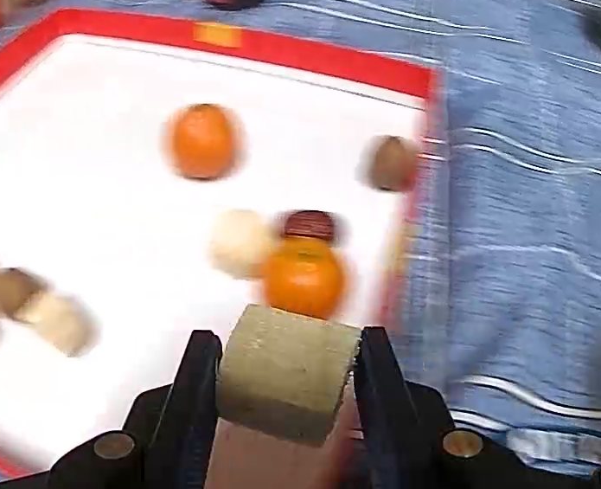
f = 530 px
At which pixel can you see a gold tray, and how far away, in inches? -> I can't find the gold tray in this picture.
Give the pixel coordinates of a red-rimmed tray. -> (226, 38)
